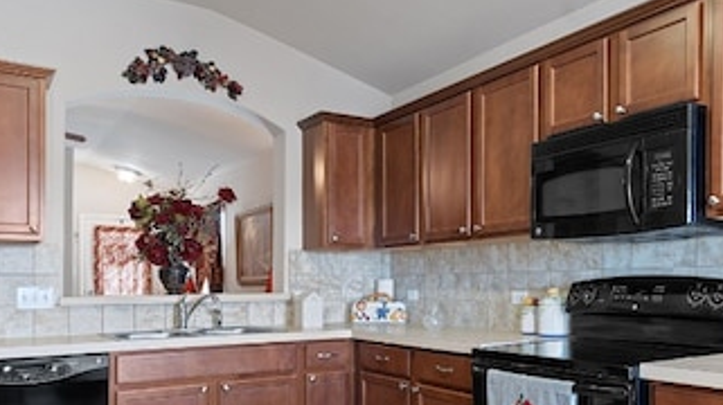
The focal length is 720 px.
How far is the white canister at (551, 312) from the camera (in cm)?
328.5
